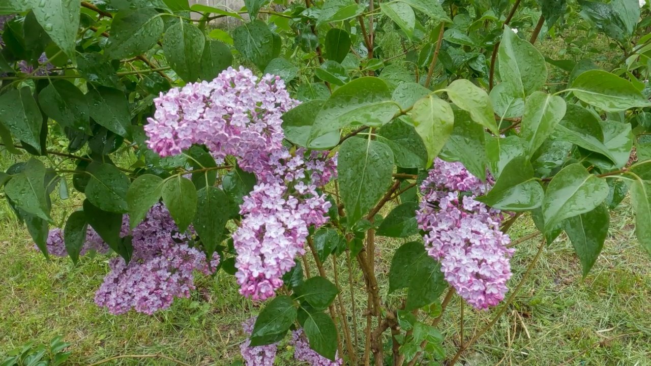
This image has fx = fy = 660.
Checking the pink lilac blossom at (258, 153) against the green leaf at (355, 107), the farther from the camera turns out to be the pink lilac blossom.
